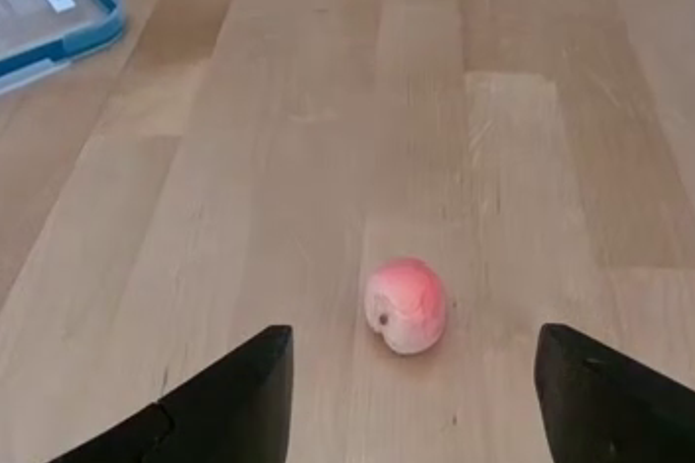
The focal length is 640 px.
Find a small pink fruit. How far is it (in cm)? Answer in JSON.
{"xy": [406, 302], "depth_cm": 21.8}
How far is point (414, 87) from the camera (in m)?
0.33
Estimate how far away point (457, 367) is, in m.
0.23
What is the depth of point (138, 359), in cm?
23.2
